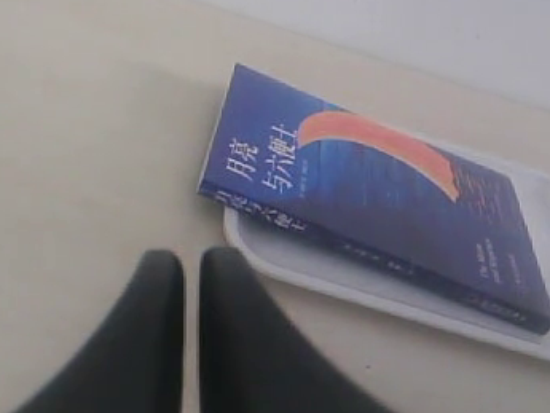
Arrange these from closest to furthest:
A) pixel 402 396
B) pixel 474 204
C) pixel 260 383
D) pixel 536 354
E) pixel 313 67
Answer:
pixel 260 383 < pixel 402 396 < pixel 536 354 < pixel 474 204 < pixel 313 67

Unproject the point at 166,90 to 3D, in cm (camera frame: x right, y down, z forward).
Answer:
(-7.5, -8.1, 53.6)

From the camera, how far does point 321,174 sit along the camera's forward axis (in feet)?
1.508

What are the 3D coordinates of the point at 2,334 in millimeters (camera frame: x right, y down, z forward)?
(-118, 55, 336)

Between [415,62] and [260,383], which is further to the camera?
[415,62]

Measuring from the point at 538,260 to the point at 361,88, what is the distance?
0.706 feet

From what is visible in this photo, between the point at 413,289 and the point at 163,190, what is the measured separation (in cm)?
14.7

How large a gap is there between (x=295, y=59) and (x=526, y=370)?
12.64 inches

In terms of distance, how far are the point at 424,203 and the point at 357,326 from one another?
103 mm

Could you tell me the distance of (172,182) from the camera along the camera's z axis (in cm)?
45.3

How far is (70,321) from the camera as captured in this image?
1.160 feet

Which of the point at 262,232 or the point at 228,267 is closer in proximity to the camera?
the point at 228,267

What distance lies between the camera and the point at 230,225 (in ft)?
1.398

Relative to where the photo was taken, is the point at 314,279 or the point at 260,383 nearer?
the point at 260,383

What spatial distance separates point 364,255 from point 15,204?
7.36 inches

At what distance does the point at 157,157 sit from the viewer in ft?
1.530

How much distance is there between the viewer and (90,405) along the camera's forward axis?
76mm

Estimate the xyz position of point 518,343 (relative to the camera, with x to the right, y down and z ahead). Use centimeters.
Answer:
(12.8, 7.2, 44.5)

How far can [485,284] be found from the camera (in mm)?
446

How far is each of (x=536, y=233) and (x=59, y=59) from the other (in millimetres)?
341

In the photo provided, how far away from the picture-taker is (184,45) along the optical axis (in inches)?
23.61

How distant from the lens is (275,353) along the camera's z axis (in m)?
0.087

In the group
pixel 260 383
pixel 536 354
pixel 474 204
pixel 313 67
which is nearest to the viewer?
pixel 260 383
